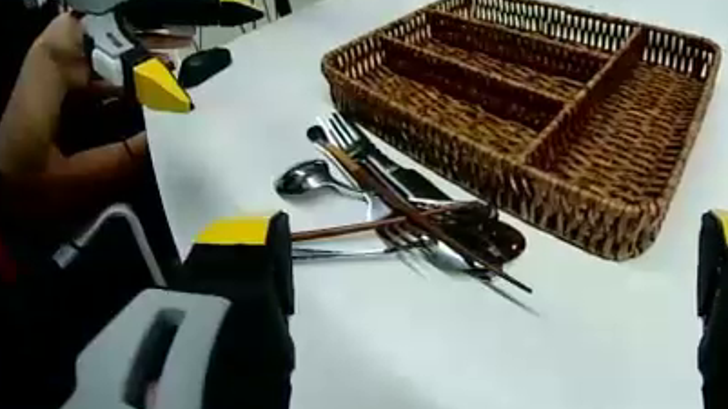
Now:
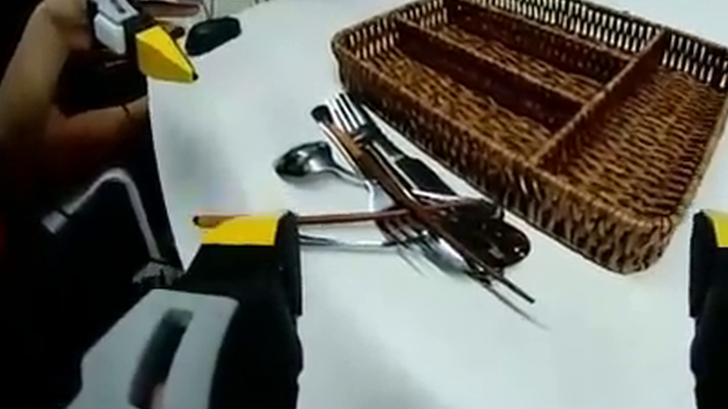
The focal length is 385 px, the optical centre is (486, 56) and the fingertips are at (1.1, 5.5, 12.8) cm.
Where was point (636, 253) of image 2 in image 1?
[628, 239]
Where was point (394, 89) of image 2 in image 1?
[384, 104]
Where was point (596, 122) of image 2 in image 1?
[580, 119]
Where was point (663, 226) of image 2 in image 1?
[650, 209]
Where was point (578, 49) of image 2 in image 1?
[558, 53]
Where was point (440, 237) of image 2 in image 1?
[439, 240]
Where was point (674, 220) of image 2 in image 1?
[661, 204]
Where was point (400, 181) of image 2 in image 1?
[397, 191]
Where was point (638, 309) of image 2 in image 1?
[633, 293]
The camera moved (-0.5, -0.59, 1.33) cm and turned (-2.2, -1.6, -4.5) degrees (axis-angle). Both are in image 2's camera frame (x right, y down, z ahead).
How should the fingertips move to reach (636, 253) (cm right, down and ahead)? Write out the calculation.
In image 1: (628, 239)
Lens distortion: too large to triangulate
Estimated depth ≈ 19.2 cm
Right of the camera ≈ 8.7 cm
Down from the camera ≈ 11.5 cm
From the fingertips = (right, down, depth) - fingertips = (8.7, 11.5, 19.2) - (1.1, 5.5, 12.8) = (7.6, 6.0, 6.4) cm
Between the fingers? no
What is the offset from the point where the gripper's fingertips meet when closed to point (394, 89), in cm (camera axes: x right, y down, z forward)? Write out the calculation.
In image 1: (384, 104)
Lens distortion: small
Corrected for the turn = (384, 104) rotated by (2.2, 1.6, 4.5) degrees = (393, 81)
Parallax in y = 81 - 89 = -8 px, too small to triangulate
Estimated depth ≈ 30.3 cm
Right of the camera ≈ -7.4 cm
Down from the camera ≈ 2.7 cm
From the fingertips = (right, down, depth) - fingertips = (-7.4, 2.7, 30.3) - (1.1, 5.5, 12.8) = (-8.5, -2.8, 17.5) cm
Between the fingers? no
